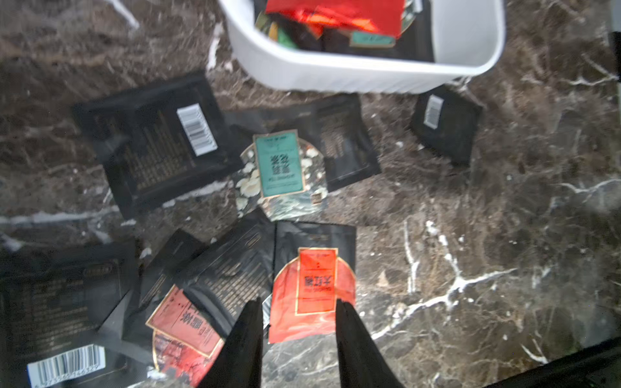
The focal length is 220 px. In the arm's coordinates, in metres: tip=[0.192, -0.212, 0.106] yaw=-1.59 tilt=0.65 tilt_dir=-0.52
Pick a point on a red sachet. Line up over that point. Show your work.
Red sachet: at (374, 16)
Going straight down, the gripper lands at: (268, 264)
Error right in the image ≈ 0.066 m
Error up in the image ≈ 0.174 m
Image right, in the arm's axes = (cos(yaw), sin(yaw)) = (cos(-1.59), sin(-1.59)) = (-0.019, -1.000)
Image up, in the arm's axes = (-sin(yaw), cos(yaw)) = (1.000, -0.019)
Move = error right × image right + error up × image up = 0.066 × (-0.019, -1.000) + 0.174 × (1.000, -0.019) = (0.173, -0.069) m
Goal = tip + move = (0.192, -0.212) + (0.173, -0.069) = (0.365, -0.281) m
Length of the move = √(0.173² + (-0.069)²) = 0.186 m
Lined up already (within 0.02 m)? 0.186 ≥ 0.02, so no
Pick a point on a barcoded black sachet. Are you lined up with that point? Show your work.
Barcoded black sachet: at (156, 131)
Going straight down, the gripper lands at: (268, 264)
Error right in the image ≈ -0.083 m
Error up in the image ≈ 0.095 m
Image right, in the arm's axes = (cos(yaw), sin(yaw)) = (cos(-1.59), sin(-1.59)) = (-0.019, -1.000)
Image up, in the arm's axes = (-sin(yaw), cos(yaw)) = (1.000, -0.019)
Move = error right × image right + error up × image up = -0.083 × (-0.019, -1.000) + 0.095 × (1.000, -0.019) = (0.097, 0.081) m
Goal = tip + move = (0.192, -0.212) + (0.097, 0.081) = (0.289, -0.131) m
Length of the move = √(0.097² + 0.081²) = 0.126 m
Lined up (within 0.02 m)? 0.126 ≥ 0.02, so no
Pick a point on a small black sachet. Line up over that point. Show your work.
Small black sachet: at (445, 119)
Going straight down, the gripper lands at: (268, 264)
Error right in the image ≈ 0.199 m
Error up in the image ≈ 0.137 m
Image right, in the arm's axes = (cos(yaw), sin(yaw)) = (cos(-1.59), sin(-1.59)) = (-0.019, -1.000)
Image up, in the arm's axes = (-sin(yaw), cos(yaw)) = (1.000, -0.019)
Move = error right × image right + error up × image up = 0.199 × (-0.019, -1.000) + 0.137 × (1.000, -0.019) = (0.133, -0.202) m
Goal = tip + move = (0.192, -0.212) + (0.133, -0.202) = (0.325, -0.414) m
Length of the move = √(0.133² + (-0.202)²) = 0.242 m
Lined up already (within 0.02 m)? 0.242 ≥ 0.02, so no
